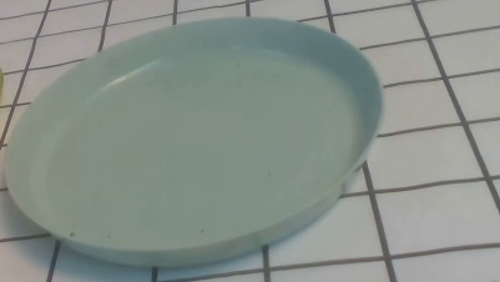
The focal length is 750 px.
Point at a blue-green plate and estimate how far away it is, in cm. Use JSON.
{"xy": [200, 140], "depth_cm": 40.7}
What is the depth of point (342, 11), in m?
0.486
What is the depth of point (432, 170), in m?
0.357
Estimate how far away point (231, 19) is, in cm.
46.8
